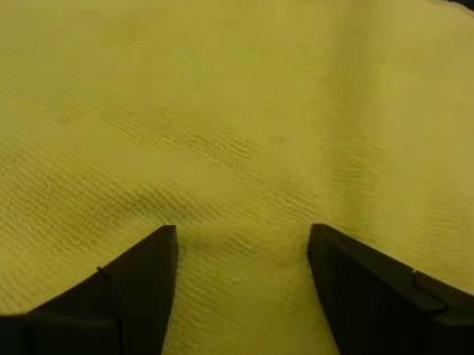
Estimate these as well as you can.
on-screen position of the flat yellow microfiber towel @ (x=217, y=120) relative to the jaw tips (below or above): above
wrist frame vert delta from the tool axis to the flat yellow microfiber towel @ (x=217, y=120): 1 inch up
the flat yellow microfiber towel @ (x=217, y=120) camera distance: 5 inches
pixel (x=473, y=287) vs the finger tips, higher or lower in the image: lower
